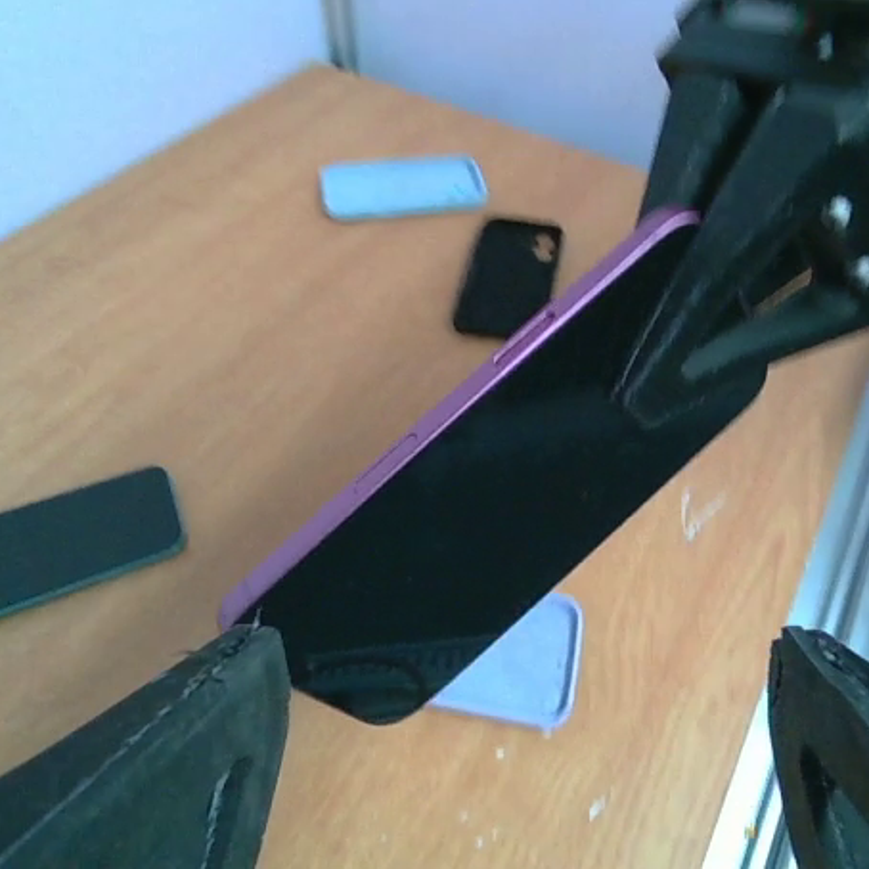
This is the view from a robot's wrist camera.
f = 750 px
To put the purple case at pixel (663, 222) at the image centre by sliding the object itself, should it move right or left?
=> left
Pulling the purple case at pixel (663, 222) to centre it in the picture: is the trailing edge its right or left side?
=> right
